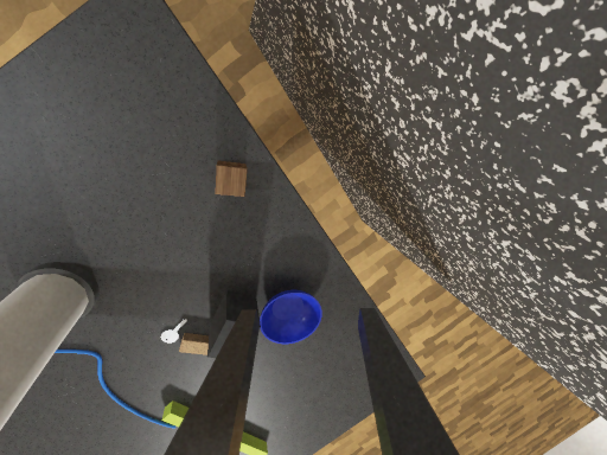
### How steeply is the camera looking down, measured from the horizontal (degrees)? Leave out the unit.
64

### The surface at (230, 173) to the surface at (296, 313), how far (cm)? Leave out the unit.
28.6

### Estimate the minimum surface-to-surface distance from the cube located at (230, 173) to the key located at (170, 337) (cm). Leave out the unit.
23.0

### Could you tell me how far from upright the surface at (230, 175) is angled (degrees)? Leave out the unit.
90

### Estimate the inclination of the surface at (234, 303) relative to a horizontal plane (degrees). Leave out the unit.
90

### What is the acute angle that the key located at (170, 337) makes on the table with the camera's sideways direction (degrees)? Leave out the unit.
52

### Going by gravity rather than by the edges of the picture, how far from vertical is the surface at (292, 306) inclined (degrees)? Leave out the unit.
90

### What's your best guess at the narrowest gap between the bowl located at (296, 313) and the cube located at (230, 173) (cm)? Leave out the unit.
17.4

